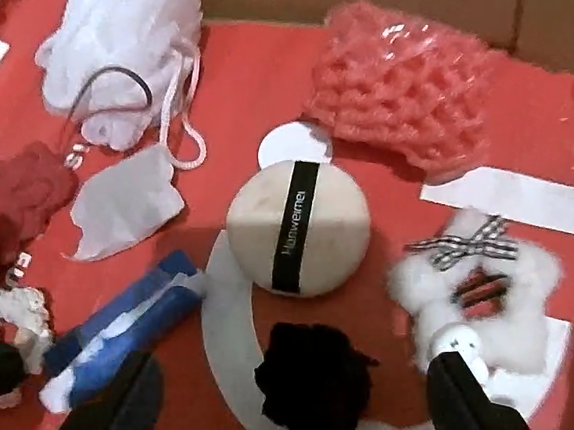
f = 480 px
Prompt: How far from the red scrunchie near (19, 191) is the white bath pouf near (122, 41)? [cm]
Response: 8.5 centimetres

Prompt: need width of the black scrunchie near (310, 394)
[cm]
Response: 3.4 centimetres

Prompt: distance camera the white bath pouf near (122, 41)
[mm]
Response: 178 millimetres

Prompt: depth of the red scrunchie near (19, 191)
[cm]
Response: 20.1 centimetres

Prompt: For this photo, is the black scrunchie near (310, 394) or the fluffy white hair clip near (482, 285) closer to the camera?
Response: the black scrunchie

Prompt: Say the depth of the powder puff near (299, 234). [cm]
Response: 17.4 centimetres

